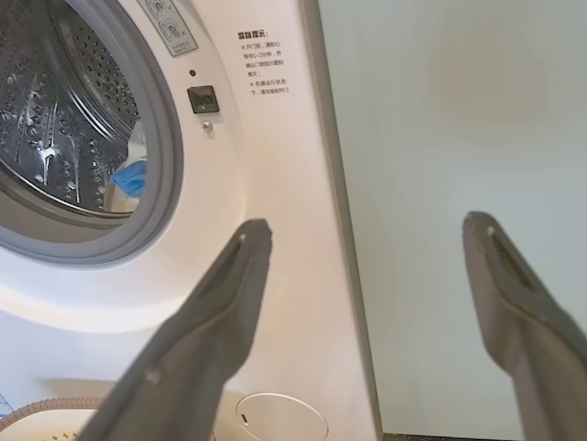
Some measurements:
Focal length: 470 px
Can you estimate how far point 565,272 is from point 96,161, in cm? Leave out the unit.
66
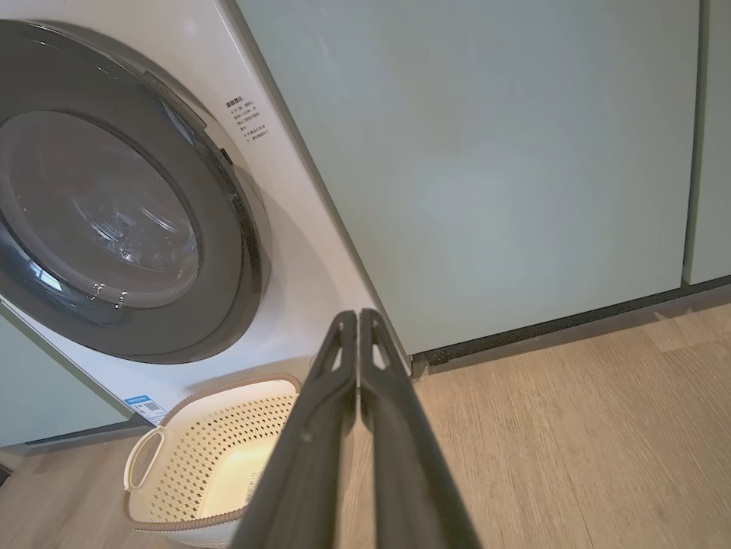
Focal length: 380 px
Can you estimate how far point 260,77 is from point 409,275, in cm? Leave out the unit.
30
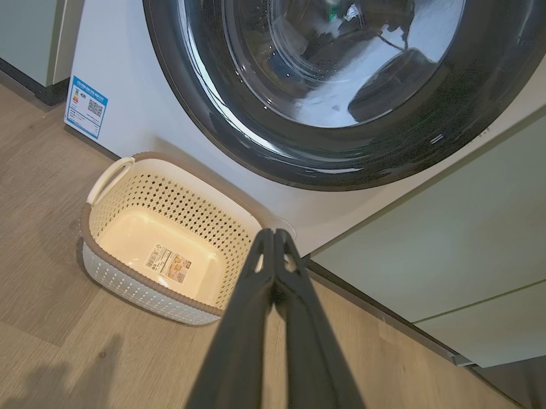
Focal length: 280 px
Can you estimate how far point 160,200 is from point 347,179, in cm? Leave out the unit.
36
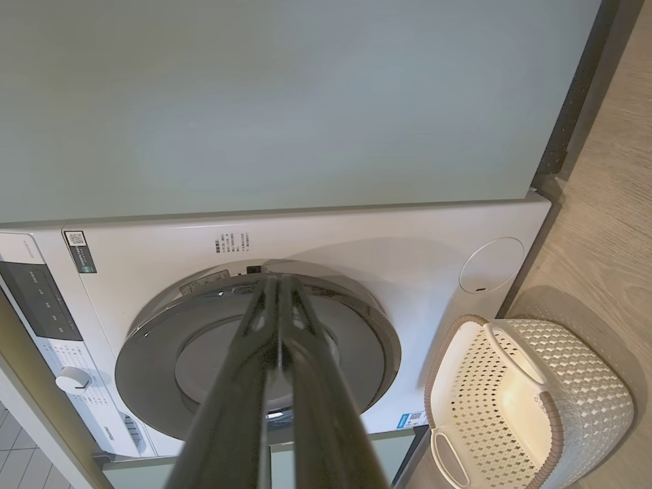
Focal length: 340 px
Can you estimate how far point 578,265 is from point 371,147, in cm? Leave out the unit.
36
